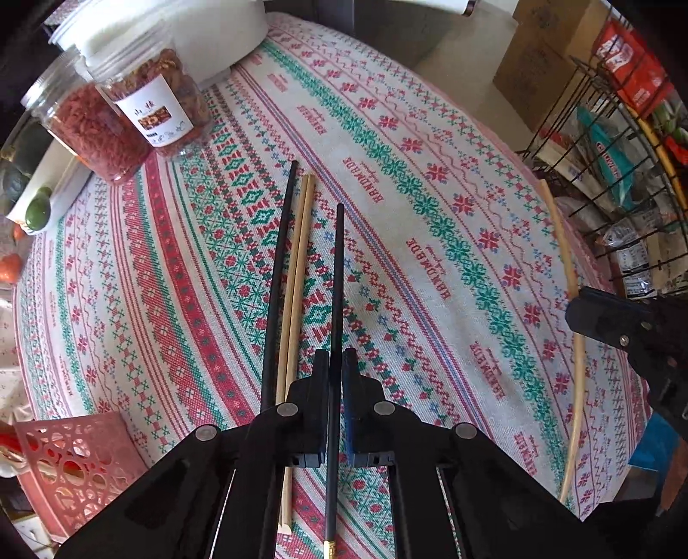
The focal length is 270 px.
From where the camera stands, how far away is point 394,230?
153 mm

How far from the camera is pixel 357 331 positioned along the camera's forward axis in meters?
0.141

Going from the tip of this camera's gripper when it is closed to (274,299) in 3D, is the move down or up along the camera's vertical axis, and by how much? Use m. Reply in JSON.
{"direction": "up", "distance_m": 0.030}

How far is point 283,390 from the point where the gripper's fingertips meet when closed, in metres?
0.034

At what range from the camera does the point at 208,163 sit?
0.169m

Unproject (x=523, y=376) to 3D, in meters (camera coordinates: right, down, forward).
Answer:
(0.118, 0.054, 0.128)

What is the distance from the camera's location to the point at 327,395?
90mm

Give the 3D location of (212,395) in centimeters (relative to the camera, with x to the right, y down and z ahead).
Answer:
(-7.3, 6.2, 13.6)

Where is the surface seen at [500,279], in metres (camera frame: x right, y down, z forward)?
(0.103, -0.007, 0.142)

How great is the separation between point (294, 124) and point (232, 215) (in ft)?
0.286

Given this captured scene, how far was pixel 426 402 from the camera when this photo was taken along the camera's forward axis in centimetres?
13.0

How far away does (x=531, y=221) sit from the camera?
147 millimetres

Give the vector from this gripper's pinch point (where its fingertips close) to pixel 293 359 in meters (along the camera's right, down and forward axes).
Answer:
(-0.023, 0.002, 0.006)

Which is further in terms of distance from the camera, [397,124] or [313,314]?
[397,124]

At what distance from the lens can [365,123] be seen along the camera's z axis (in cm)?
17.1

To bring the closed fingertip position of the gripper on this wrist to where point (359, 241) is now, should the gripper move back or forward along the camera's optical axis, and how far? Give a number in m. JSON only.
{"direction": "forward", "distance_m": 0.021}

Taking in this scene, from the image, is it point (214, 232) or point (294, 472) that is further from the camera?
point (214, 232)

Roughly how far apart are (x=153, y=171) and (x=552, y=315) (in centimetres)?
33.0

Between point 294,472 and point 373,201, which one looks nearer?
point 294,472

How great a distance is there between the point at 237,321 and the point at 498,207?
0.613ft

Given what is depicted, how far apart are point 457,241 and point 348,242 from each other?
0.223 feet

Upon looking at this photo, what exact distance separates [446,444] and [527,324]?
11.5 cm

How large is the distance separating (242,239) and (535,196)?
0.706 ft

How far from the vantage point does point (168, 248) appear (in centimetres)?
15.6

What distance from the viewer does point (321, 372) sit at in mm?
101
